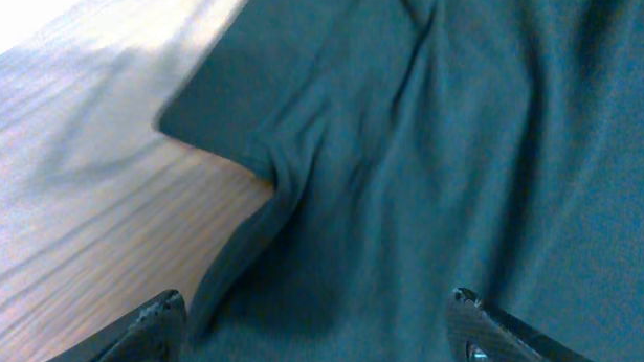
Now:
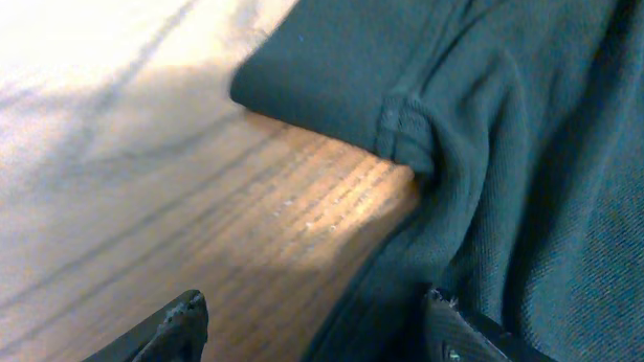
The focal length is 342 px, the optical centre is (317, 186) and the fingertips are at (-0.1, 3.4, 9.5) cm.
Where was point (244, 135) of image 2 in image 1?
[167, 153]
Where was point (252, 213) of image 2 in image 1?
[173, 205]
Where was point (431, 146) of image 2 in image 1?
[270, 165]
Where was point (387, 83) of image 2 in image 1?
[257, 120]
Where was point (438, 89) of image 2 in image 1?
[285, 125]
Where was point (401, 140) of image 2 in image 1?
[253, 162]
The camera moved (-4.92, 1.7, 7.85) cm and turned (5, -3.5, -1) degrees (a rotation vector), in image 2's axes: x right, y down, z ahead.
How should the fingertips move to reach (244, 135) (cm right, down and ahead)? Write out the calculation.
Same point in image 1: (167, 153)
Lens distortion: small
Without the rotation = (167, 153) rotated by (-5, 3.5, 1) degrees = (192, 181)
Shift in x = 192 - 244 = -52 px
Pixels from centre = 192 - 317 = -125 px
Depth = (focal length * move right - pixels from centre * move ahead) / shift = (342 * (-4.92) - (-125) * 7.85) / (-52) = (-1682.64 - (-981.25)) / (-52) = -701.39 / (-52) = 13.5 cm
Right of the camera = (x - centre x) * depth / focal length = (244 - 317) * 13.5 / 342 = -2.9 cm
Down from the camera = (y - centre y) * depth / focal length = (135 - 186) * 13.5 / 342 = -2.0 cm
From the fingertips = (right, down, depth) - fingertips = (-2.9, -2.0, 13.5) - (-0.1, 3.4, 9.5) = (-2.8, -5.4, 4.0) cm
Is that point where the fingertips would close? no
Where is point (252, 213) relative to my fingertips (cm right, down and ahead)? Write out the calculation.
Same point in image 1: (173, 205)
Lens distortion: small
Without the rotation = (173, 205) rotated by (-5, 3.5, 1) degrees = (195, 232)
Shift in x = 195 - 252 = -57 px
Pixels from centre = 195 - 317 = -122 px
Depth = (focal length * move right - pixels from centre * move ahead) / shift = (342 * (-4.92) - (-122) * 7.85) / (-57) = (-1682.64 - (-957.7)) / (-57) = -724.94 / (-57) = 12.7 cm
Right of the camera = (x - centre x) * depth / focal length = (252 - 317) * 12.7 / 342 = -2.4 cm
Down from the camera = (y - centre y) * depth / focal length = (213 - 186) * 12.7 / 342 = 1.0 cm
From the fingertips = (right, down, depth) - fingertips = (-2.4, 1.0, 12.7) - (-0.1, 3.4, 9.5) = (-2.3, -2.4, 3.2) cm
Is that point where the fingertips would close? no
